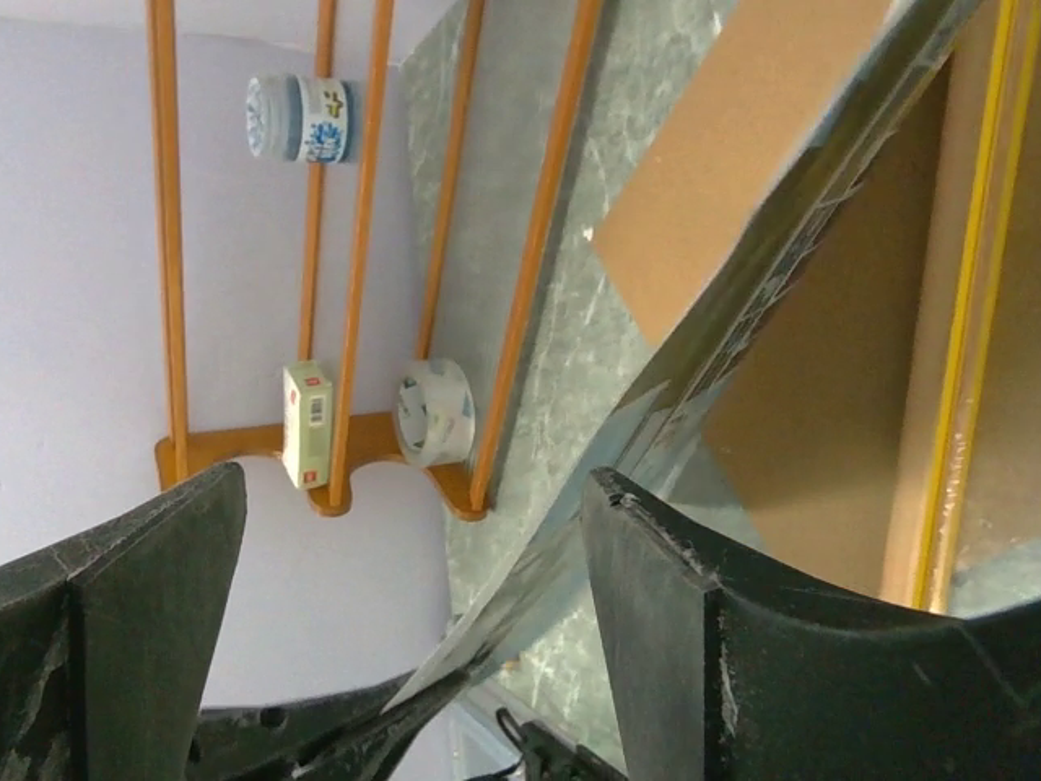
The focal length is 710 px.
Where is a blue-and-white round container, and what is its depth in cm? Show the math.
Position in the image: (300, 106)
Opposite edges: (299, 159), (304, 76)
Apparent size = √((304 - 299)² + (159 - 76)²) = 83 px
Physical size ≈ 6.1 cm
Depth = focal length × physical size / apparent size = 710 × 6.1 / 83 = 52.2 cm
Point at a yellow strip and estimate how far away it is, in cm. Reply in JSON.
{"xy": [999, 65], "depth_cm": 28.0}
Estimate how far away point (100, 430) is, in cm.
70.4
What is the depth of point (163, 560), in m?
0.104
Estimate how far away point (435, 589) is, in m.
0.861
